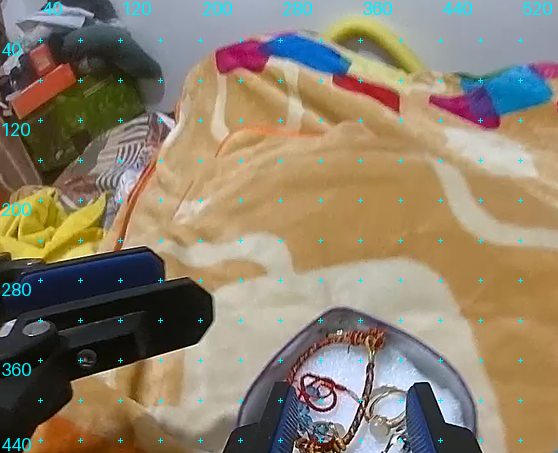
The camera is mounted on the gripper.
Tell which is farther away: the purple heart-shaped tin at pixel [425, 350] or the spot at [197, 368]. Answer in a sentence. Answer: For the purple heart-shaped tin at pixel [425, 350] versus the spot at [197, 368], the deeper object is the spot at [197, 368].
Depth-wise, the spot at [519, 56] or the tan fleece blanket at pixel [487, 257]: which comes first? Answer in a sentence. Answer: Out of the spot at [519, 56] and the tan fleece blanket at pixel [487, 257], closest to the camera is the tan fleece blanket at pixel [487, 257].
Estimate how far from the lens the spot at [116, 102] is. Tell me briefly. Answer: The spot at [116, 102] lies at roughly 163.8cm from the camera.
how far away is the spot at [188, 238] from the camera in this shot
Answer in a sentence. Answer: In this image, the depth of the spot at [188, 238] is roughly 31.5cm.
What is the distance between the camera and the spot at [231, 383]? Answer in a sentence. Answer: By my estimate, the spot at [231, 383] is 20.6cm from the camera.
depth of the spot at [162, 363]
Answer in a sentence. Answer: The z-distance from the camera to the spot at [162, 363] is 22.8cm.
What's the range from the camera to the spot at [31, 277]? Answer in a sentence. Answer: Along the camera's viewing axis, the spot at [31, 277] is 10.9cm out.
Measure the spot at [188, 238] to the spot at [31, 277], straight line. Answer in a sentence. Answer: The segment joining the spot at [188, 238] and the spot at [31, 277] has a length of 20.5cm.
